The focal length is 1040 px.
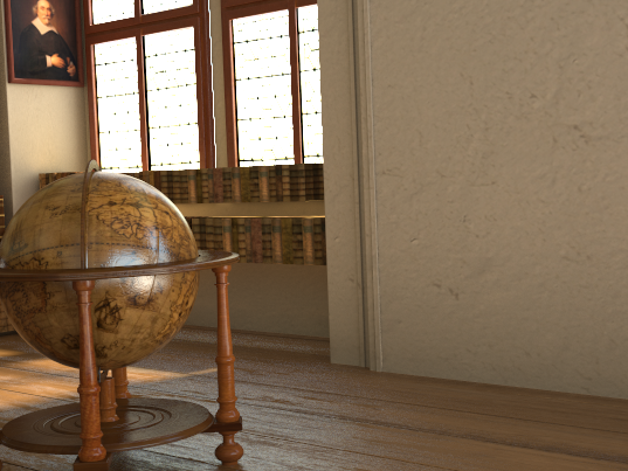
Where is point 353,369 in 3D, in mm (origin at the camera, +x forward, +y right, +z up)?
(7103, 273, -923)

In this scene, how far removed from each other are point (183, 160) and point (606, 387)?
4.89 m

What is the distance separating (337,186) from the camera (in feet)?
23.8

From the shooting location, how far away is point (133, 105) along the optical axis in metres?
9.97

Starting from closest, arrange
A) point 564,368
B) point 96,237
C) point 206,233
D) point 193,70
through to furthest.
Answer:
point 96,237 < point 564,368 < point 206,233 < point 193,70

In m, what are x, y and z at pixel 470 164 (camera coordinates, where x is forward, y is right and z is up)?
(6.44, 0.97, 0.44)

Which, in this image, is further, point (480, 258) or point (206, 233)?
point (206, 233)

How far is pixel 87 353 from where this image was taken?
4.21m

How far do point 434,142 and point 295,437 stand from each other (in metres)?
2.27

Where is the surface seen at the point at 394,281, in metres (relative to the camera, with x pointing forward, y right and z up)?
(6.88, 0.54, -0.30)

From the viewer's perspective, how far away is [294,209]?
875 centimetres

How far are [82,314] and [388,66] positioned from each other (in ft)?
10.8

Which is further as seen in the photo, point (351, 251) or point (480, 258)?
point (351, 251)

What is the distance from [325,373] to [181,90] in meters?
3.62

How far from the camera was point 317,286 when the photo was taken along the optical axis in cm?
864

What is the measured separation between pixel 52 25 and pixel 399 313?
5204mm

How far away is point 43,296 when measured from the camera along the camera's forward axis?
4348 millimetres

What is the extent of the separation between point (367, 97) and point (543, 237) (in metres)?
1.56

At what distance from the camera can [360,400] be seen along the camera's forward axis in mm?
6124

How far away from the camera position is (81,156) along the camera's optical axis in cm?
1043

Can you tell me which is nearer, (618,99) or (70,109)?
(618,99)

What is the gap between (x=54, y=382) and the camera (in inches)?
278

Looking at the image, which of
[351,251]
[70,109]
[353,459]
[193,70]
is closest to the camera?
[353,459]
